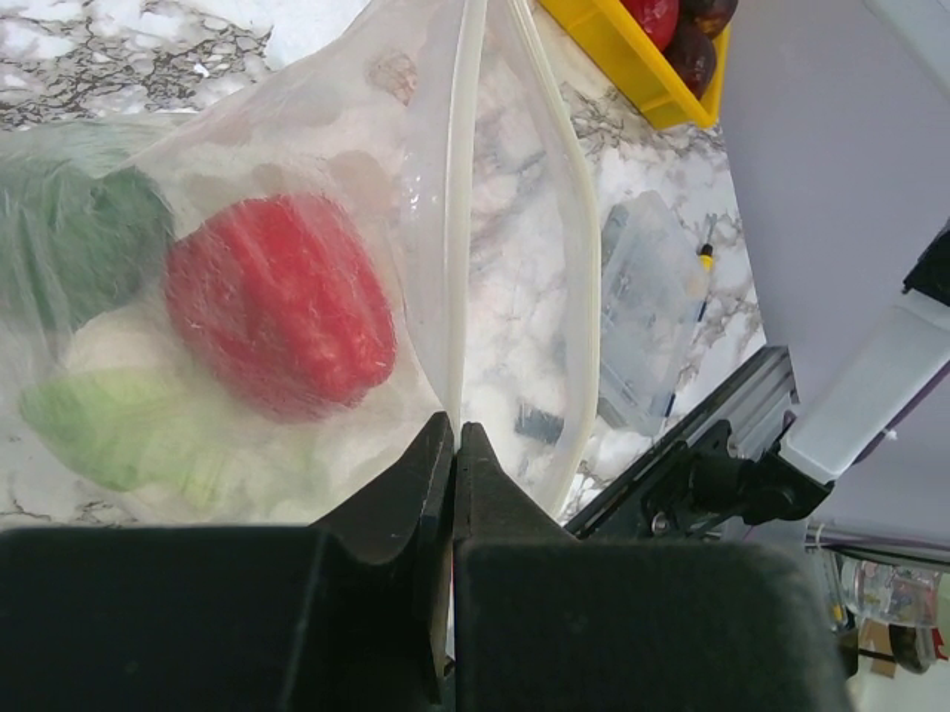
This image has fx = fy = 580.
Input: Tell me the distance between the red pepper at [275, 297] and the dark purple fruit at [690, 52].
Output: Roughly 54 cm.
Input: Give your best guess for how wide the dark purple fruit at [690, 52] is.
Output: I'd estimate 6 cm.
